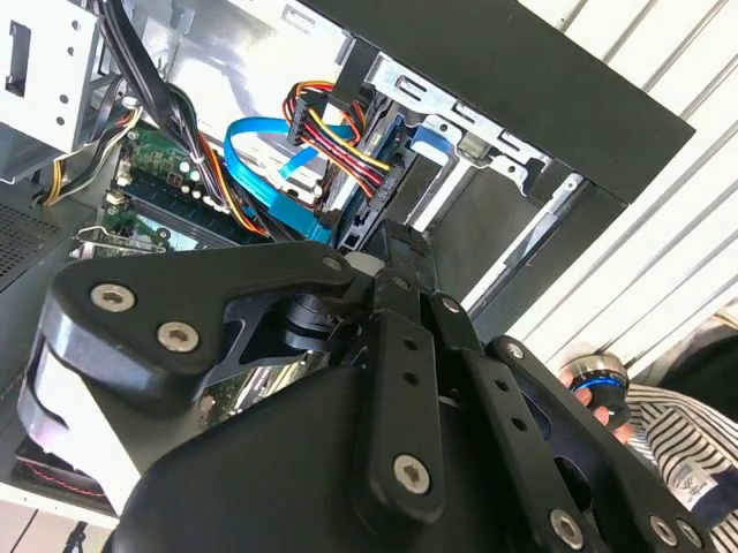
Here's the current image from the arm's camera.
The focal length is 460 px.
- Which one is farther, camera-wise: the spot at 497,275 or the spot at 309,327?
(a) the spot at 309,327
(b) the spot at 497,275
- (b) the spot at 497,275
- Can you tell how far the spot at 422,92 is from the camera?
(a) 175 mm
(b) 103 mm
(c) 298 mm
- (a) 175 mm
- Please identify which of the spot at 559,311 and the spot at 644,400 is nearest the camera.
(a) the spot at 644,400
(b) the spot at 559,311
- (b) the spot at 559,311
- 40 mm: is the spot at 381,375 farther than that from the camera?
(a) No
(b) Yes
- (b) Yes
